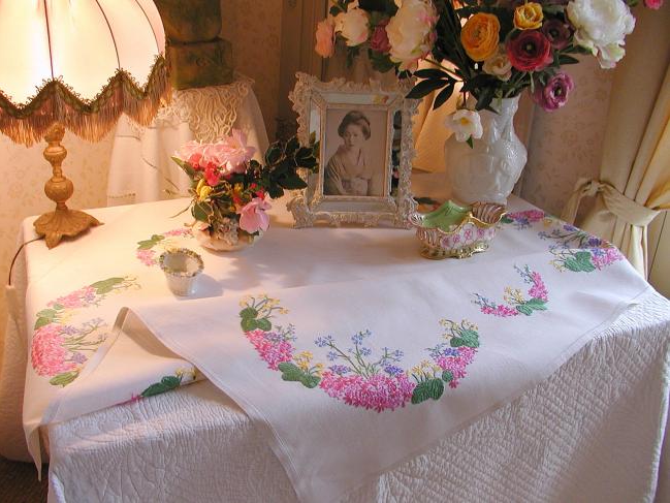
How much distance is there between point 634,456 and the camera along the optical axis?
3.74ft

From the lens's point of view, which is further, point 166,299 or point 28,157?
point 28,157

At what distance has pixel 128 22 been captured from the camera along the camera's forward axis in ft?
3.49

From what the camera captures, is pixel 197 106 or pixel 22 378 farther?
pixel 197 106

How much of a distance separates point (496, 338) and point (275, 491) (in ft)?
1.26

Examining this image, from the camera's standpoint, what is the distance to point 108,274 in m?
1.10

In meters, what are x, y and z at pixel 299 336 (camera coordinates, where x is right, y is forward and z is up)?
(-0.05, 0.94, -0.12)

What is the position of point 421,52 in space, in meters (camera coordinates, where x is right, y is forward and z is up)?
(0.14, 1.11, 0.33)

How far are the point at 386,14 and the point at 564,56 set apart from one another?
31cm

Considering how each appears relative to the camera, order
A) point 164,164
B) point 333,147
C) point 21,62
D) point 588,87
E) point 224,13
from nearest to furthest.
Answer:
point 21,62, point 333,147, point 588,87, point 164,164, point 224,13

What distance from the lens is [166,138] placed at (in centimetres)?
175

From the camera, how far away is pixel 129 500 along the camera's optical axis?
0.79 metres

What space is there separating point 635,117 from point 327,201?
66 centimetres

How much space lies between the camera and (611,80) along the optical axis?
4.85 ft

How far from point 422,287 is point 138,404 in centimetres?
47

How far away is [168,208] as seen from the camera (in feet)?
4.50

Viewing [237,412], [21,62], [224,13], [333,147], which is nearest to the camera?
[237,412]

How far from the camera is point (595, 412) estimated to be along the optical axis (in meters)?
1.07

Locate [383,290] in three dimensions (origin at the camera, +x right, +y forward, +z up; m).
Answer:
(0.08, 1.04, -0.06)

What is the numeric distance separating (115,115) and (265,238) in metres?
0.35

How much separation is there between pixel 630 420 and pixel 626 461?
0.08 meters

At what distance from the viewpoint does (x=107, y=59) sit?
1.05m

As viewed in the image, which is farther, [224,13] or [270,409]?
[224,13]
